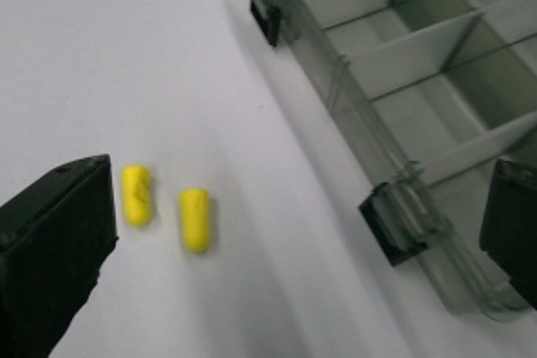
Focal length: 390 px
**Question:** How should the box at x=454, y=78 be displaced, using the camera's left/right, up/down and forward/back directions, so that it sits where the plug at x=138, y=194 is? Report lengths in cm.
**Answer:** left by 14.3 cm / down by 5.2 cm / back by 2.5 cm

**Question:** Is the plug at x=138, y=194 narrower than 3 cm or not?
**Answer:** yes

